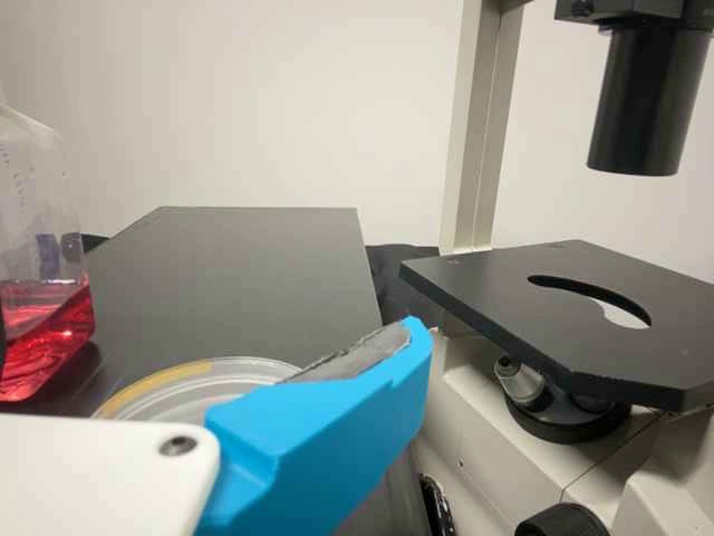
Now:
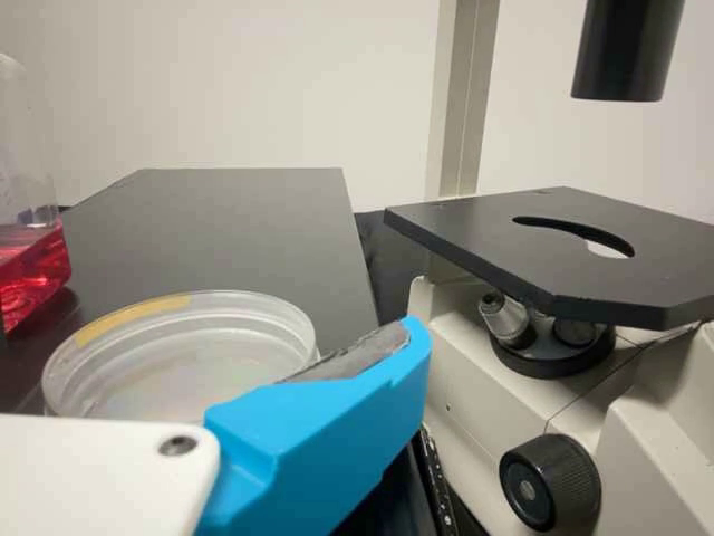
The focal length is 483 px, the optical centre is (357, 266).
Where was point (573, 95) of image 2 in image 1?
[590, 165]
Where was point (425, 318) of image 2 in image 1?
[439, 371]
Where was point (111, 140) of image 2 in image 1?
[131, 171]
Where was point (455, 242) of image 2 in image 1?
[472, 305]
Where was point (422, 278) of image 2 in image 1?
[436, 330]
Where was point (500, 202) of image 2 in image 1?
[515, 257]
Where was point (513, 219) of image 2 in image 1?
[528, 278]
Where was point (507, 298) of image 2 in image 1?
[523, 364]
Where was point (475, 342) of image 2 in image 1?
[490, 399]
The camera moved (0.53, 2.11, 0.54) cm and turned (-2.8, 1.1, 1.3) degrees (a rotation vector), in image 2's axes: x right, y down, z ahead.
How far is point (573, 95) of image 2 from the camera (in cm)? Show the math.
Match in image 1: (590, 165)
Lens distortion: small
Without the rotation = (590, 165) rotated by (2.8, -1.1, -1.3) degrees = (579, 136)
Parallax in y = 136 - 95 = 41 px
Pixels from centre = 136 - 266 = -130 px
Depth = (focal length * move down - pixels from centre * move ahead) / parallax = (483 * 2.11 - (-130) * 0.54) / 41 = (1019.13 - (-70.2)) / 41 = 1089.33 / 41 = 26.6 cm
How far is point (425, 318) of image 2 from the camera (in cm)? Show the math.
Match in image 1: (439, 371)
Lens distortion: small
Without the rotation = (439, 371) rotated by (2.8, -1.1, -1.3) degrees = (431, 344)
Parallax in y = 344 - 318 = 26 px
Pixels from centre = 344 - 266 = 78 px
Depth = (focal length * move down - pixels from centre * move ahead) / parallax = (483 * 2.11 - 78 * 0.54) / 26 = (1019.13 - 42.12) / 26 = 977.01 / 26 = 37.6 cm
